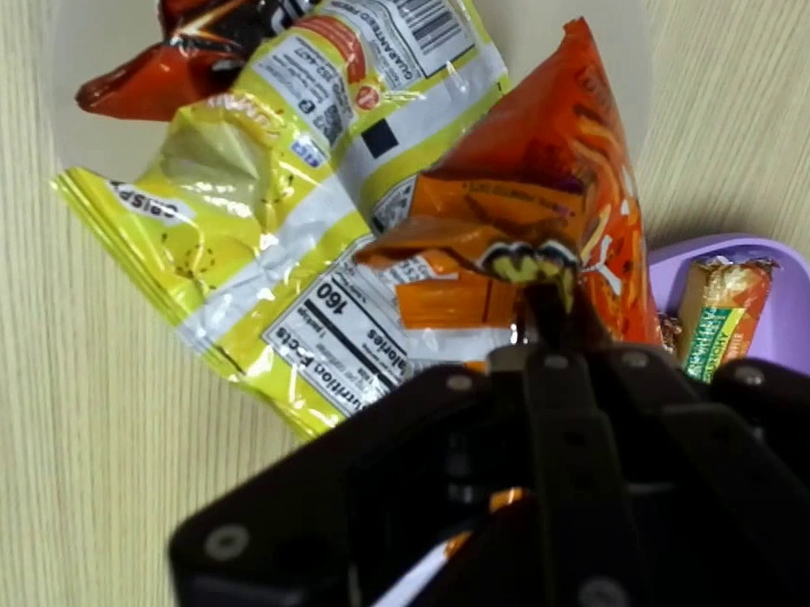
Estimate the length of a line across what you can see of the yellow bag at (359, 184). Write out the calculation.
Actual span ~ 14.2 cm
Endpoints: (171, 322), (505, 78)
Apparent span = sqrt((505 - 171)**2 + (322 - 78)**2) = 414 px
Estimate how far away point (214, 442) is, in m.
0.39
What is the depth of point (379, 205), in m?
0.22
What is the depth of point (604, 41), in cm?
25.2
